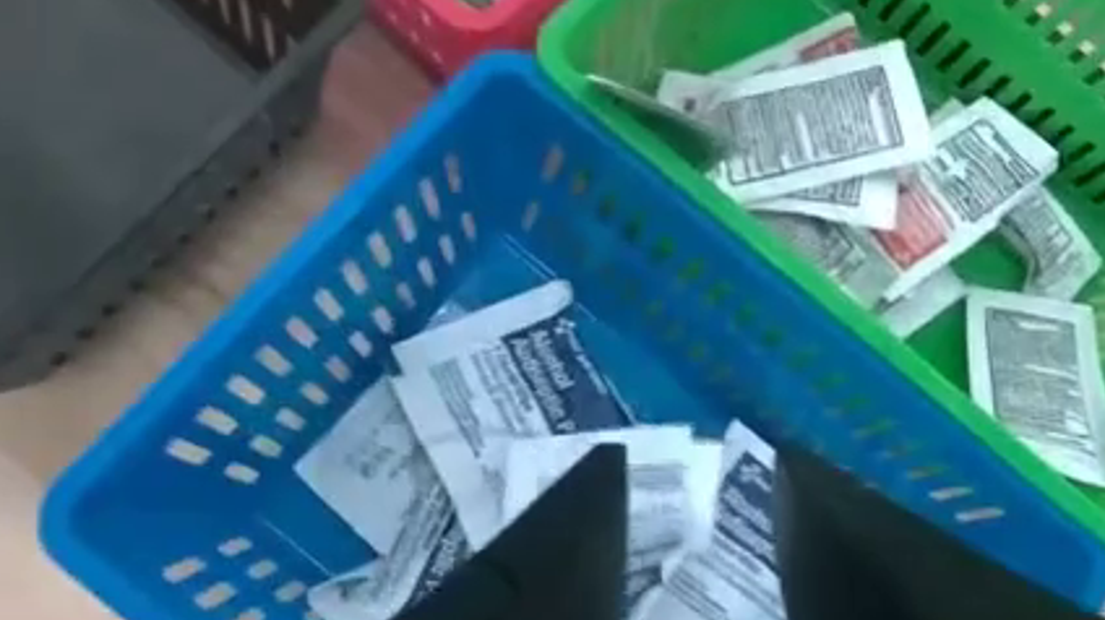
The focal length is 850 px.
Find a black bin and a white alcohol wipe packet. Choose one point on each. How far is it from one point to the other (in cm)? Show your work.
Black bin: at (66, 19), depth ≈ 19.6 cm
White alcohol wipe packet: at (501, 381), depth ≈ 18.9 cm
Offset across the image ≈ 13.3 cm
Depth offset = 19.6 − 18.9 = 0.7 cm
Total distance = √(offset across the image² + depth offset²) = √(13.3² + 0.7²) = 13.3 cm
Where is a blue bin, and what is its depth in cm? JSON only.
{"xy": [506, 201], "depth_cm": 18.9}
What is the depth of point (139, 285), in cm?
18.6
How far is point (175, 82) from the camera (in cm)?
19.7
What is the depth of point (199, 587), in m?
0.141
